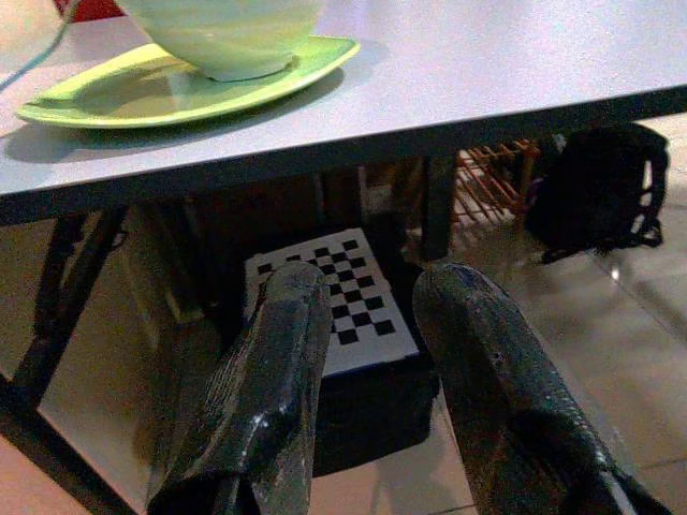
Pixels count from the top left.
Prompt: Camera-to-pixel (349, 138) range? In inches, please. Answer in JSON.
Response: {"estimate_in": 8.8}

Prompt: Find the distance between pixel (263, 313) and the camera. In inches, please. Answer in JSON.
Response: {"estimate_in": 2.9}

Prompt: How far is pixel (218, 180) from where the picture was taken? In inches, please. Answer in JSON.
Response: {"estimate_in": 8.9}

